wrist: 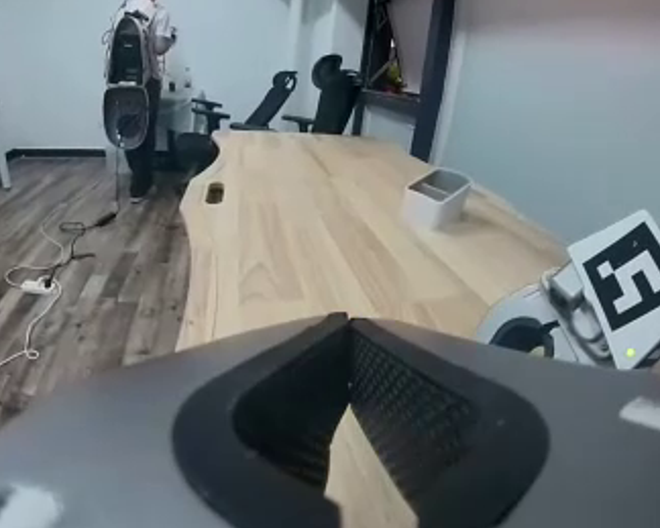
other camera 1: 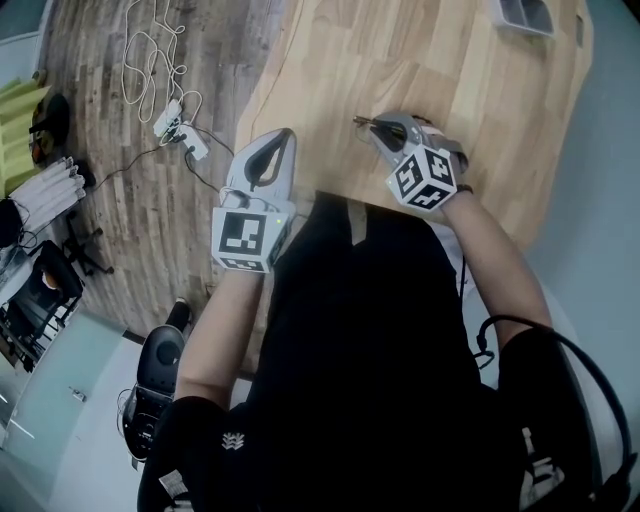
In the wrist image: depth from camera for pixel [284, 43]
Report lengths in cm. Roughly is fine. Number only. 262
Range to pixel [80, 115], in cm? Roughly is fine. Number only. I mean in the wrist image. 246
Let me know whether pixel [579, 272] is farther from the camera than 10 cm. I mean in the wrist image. yep
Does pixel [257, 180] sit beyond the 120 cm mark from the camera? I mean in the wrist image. nope
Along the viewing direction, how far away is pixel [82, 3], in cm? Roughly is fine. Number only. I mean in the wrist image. 183
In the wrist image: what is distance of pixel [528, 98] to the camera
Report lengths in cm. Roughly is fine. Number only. 95
